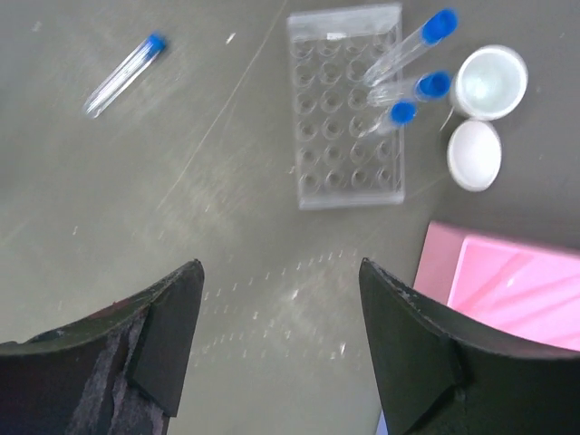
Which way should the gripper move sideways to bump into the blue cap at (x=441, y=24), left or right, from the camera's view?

right

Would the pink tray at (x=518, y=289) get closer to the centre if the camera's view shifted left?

no

